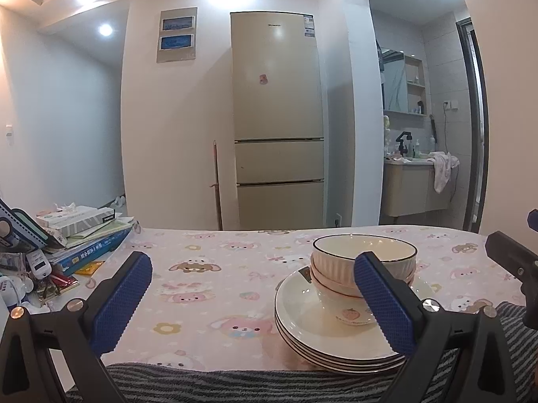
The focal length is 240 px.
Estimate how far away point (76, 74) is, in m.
2.392
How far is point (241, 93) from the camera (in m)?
1.301
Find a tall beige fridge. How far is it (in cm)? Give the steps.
Location: (276, 66)
Edges: (234, 121), (322, 118)
Size in pixels = √((322 - 234)² + (121 - 118)²) = 88 px
Real size ≈ 50.9 cm
Distance from the camera = focal length × real size / size in pixels = 240 × 50.9 / 88 = 138.8 cm
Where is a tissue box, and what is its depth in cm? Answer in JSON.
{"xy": [69, 223], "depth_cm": 42.5}
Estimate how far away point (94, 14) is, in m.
1.612
